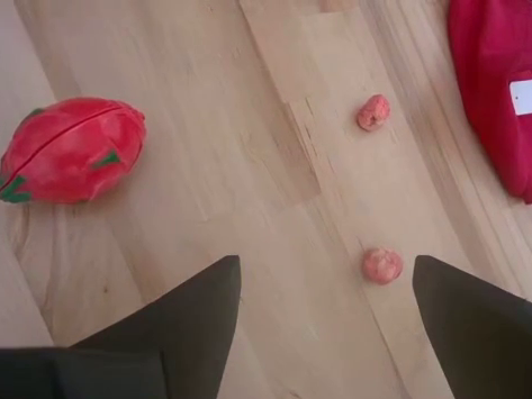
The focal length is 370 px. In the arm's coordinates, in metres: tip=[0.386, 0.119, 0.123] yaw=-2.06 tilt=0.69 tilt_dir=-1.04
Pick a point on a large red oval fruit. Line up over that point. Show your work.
Large red oval fruit: at (70, 156)
Where the gripper would land: (228, 276)
Offset right in the image ≈ -0.087 m
Offset up in the image ≈ 0.050 m
Image right, in the arm's axes = (cos(yaw), sin(yaw)) = (cos(-2.06), sin(-2.06)) = (-0.470, -0.883)
Image up, in the arm's axes = (-sin(yaw), cos(yaw)) = (0.883, -0.470)
Move = offset right * image right + offset up * image up = -0.087 * (-0.470, -0.883) + 0.050 * (0.883, -0.470) = (0.085, 0.053) m
New position = tip + move = (0.386, 0.119) + (0.085, 0.053) = (0.471, 0.172) m
Length of the move = sqrt(0.085^2 + 0.053^2) = 0.100 m
Already lined up (within 0.02 m)? 0.100 >= 0.02, so no
